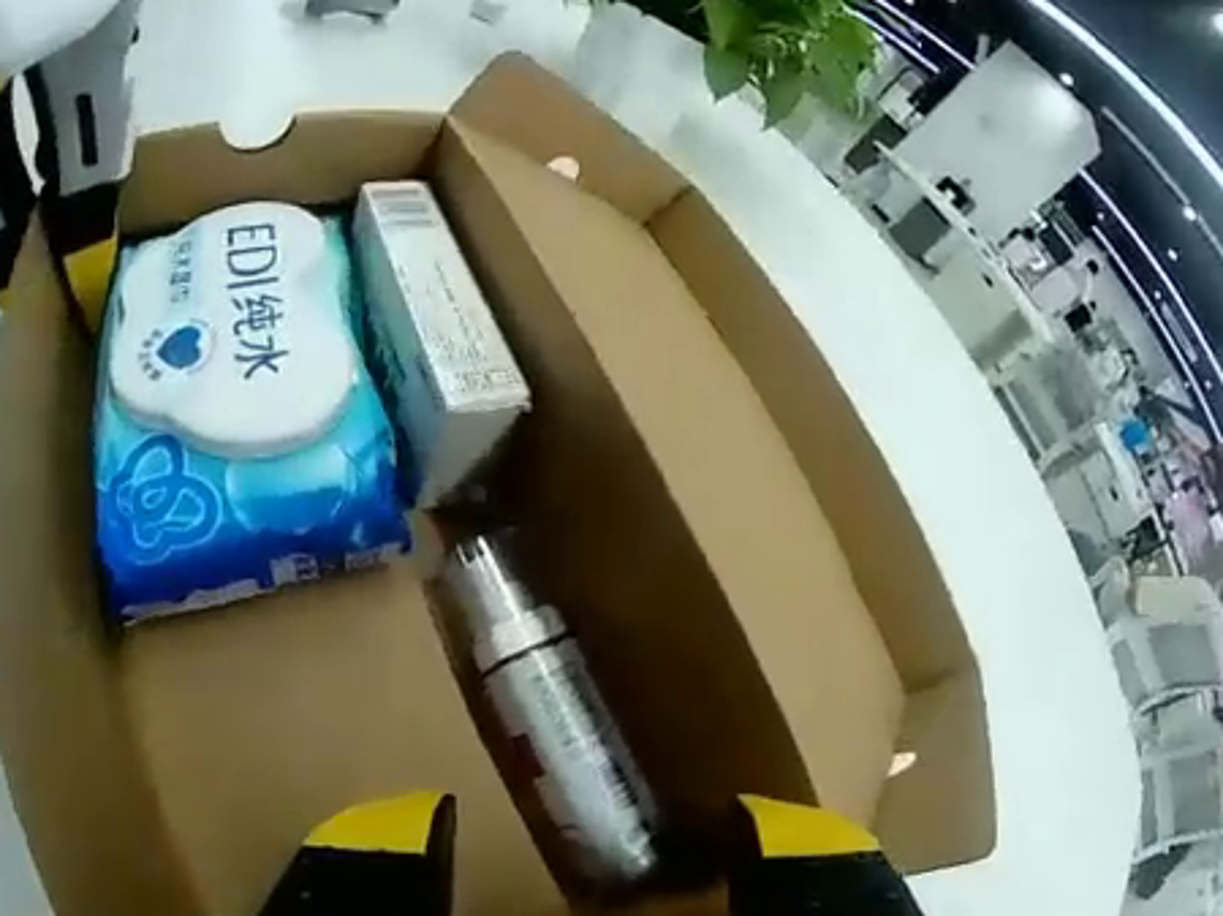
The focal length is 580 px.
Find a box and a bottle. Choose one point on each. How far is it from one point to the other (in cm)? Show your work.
Box: pixel (455, 384), depth ≈ 15.2 cm
Bottle: pixel (593, 792), depth ≈ 15.6 cm
Offset across the image ≈ 12.2 cm
Depth offset = 15.6 - 15.2 = 0.4 cm
Straight-line distance = √(offset across the image² + depth offset²) = √(12.2² + 0.4²) = 12.2 cm
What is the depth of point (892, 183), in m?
3.005
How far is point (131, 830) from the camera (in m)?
0.108
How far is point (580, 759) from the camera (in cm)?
15.8
